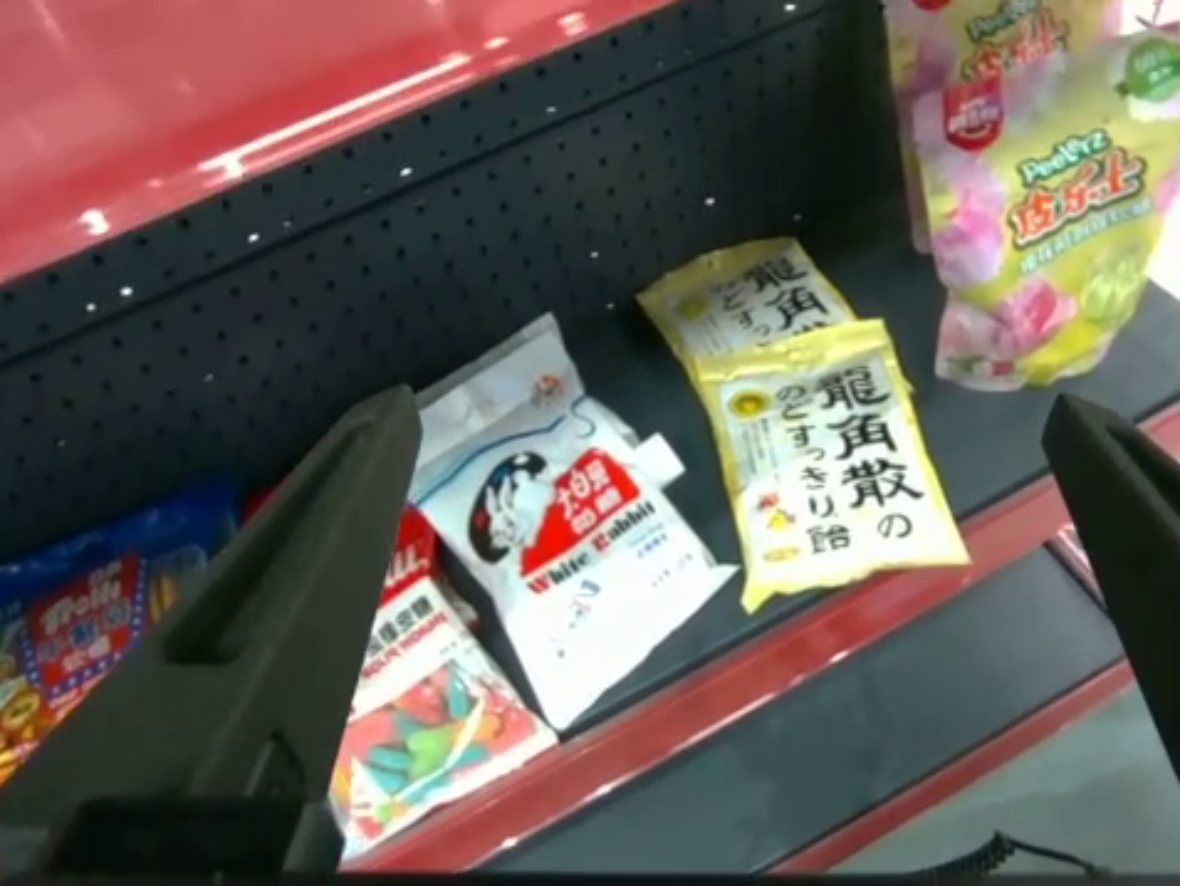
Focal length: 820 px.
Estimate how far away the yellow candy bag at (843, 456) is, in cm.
50.6
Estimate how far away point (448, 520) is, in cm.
50.2
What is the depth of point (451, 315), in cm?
58.0
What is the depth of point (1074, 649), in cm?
83.7
